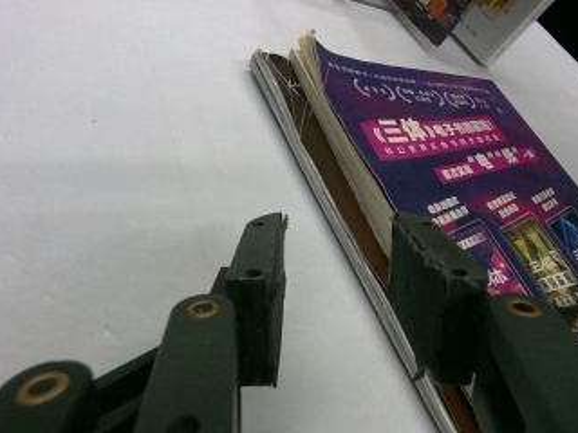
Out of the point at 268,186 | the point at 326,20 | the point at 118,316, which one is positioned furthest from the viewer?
the point at 326,20

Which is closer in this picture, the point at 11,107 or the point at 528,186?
the point at 11,107

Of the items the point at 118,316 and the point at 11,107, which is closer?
the point at 118,316

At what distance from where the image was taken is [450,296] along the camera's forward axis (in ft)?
0.233

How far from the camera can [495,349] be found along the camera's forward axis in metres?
0.063

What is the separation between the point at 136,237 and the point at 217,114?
7.5 centimetres

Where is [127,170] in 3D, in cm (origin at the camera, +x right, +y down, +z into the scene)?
(-6.0, -1.7, 14.7)

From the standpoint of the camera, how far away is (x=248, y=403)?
0.383ft

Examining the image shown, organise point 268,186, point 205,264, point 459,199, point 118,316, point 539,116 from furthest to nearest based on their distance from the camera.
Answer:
point 539,116 → point 459,199 → point 268,186 → point 205,264 → point 118,316

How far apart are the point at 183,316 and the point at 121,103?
0.413 feet

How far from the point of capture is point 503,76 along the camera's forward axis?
14.22 inches

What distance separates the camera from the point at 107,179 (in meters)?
0.142

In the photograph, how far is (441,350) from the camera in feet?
0.246

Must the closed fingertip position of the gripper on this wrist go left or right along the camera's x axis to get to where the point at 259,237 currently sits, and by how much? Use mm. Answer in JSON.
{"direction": "left", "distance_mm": 22}

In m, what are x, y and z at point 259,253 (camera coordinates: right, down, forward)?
(-0.006, 0.008, 0.083)

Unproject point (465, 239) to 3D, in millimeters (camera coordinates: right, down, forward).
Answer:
(83, 11, 181)

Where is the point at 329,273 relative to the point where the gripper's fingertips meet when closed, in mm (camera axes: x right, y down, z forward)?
(1, 15, 42)

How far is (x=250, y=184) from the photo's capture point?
166 millimetres

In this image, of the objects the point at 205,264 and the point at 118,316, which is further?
the point at 205,264

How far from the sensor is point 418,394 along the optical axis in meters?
0.139

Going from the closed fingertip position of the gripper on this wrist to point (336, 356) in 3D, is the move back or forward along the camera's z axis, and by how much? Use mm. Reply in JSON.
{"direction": "forward", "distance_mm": 23}

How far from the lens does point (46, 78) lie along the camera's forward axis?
6.20 inches

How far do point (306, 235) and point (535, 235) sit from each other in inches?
5.37

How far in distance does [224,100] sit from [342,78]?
2.62 inches

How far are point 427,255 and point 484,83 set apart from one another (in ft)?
0.904

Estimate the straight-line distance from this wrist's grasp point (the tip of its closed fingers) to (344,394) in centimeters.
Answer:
5.4

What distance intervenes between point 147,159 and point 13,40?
76 millimetres
